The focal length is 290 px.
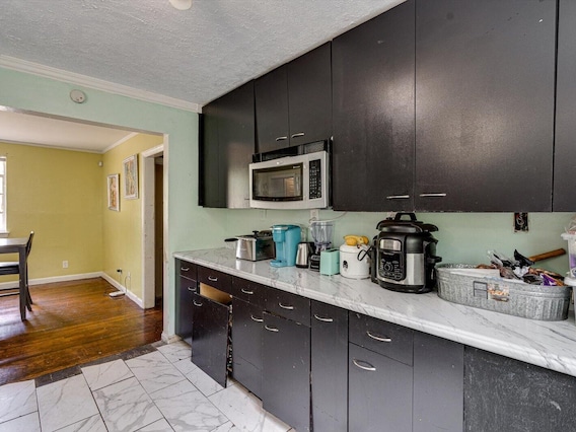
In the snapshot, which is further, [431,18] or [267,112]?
[267,112]

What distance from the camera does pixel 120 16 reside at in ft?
5.10

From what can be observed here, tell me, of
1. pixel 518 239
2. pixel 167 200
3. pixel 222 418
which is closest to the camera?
pixel 518 239

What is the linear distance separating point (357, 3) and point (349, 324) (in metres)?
1.61

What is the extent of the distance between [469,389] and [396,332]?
297 millimetres

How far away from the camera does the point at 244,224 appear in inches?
120

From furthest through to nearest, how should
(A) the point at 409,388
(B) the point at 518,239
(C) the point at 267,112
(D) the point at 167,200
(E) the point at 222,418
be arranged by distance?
(D) the point at 167,200 > (C) the point at 267,112 > (E) the point at 222,418 > (B) the point at 518,239 > (A) the point at 409,388

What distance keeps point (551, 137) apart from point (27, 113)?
3171 mm

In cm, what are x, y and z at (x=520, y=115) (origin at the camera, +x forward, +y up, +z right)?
(117, 39, 90)

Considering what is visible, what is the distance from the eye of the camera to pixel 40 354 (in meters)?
2.55

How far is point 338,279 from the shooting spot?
1.80 metres

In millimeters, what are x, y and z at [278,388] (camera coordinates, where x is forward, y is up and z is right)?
(1767, -1053, -63)

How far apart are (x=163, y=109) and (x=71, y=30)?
3.66 ft

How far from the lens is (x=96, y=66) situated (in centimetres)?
211

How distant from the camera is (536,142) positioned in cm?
115

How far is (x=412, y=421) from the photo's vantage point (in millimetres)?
1214

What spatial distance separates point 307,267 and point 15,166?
5.40 meters

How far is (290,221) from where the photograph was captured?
102 inches

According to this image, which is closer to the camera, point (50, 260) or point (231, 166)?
point (231, 166)

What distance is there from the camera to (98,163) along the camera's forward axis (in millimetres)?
5433

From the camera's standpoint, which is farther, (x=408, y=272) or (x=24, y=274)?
(x=24, y=274)

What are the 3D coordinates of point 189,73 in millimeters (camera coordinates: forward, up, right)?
(2260, 1126, -786)

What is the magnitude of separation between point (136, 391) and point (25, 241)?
2927 millimetres
